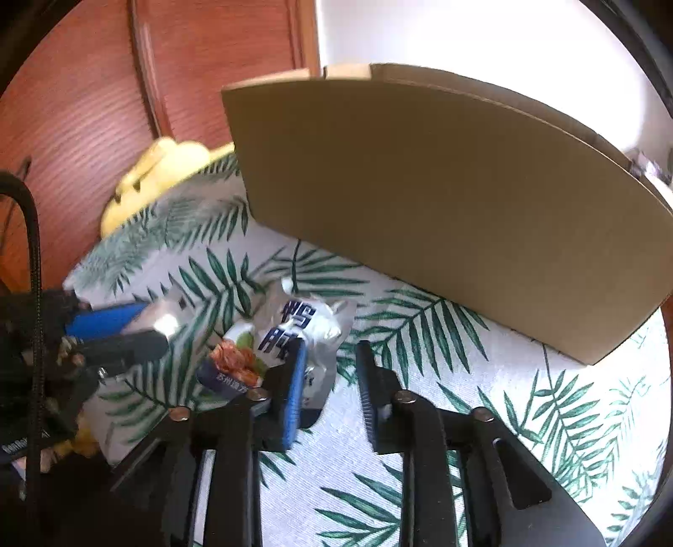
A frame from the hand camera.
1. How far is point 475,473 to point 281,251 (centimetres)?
The direct distance between point 475,473 and point 281,251 works out to 18.1 cm.
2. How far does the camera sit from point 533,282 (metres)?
In this image, the depth of point 533,282 is roughly 0.103 m.
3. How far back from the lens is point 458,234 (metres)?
Looking through the camera, point 458,234 is about 0.116 m away.
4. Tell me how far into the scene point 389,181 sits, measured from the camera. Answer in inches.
In camera coordinates, point 389,181 has a depth of 4.6 in.
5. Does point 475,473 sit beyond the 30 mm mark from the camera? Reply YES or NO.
YES
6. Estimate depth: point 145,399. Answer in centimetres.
The z-distance from the camera to point 145,399 is 11.8 cm.
